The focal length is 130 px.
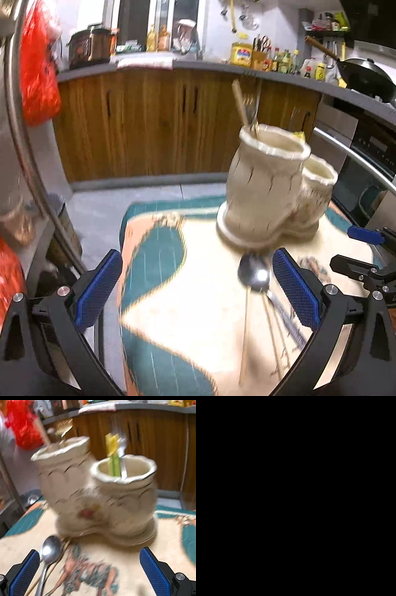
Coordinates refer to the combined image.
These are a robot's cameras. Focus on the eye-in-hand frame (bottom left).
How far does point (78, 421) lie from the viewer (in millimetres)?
923

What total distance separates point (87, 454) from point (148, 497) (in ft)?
0.311

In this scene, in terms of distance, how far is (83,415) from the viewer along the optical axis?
88.2 centimetres

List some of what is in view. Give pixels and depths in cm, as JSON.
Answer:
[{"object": "spoon", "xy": [49, 550], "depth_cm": 19.2}, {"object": "two-cup holder", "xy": [96, 492], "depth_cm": 16.2}]

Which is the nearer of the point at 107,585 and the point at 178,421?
the point at 107,585

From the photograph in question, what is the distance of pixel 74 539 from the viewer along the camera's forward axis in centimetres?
22.4

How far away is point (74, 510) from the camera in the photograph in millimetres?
179

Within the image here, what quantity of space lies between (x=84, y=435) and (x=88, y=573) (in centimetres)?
103.0

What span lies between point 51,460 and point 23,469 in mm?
952

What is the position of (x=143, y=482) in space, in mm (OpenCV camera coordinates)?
(50, -17, 138)

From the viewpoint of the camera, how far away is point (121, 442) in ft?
0.587

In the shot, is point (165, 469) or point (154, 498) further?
point (165, 469)

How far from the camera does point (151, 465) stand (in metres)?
0.154

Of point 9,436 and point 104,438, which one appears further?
point 104,438

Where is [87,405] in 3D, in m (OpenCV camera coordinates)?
(-0.101, -1.106, 1.281)

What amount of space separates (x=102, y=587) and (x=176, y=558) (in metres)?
0.118

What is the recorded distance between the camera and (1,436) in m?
0.530

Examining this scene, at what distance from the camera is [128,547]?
0.642 ft
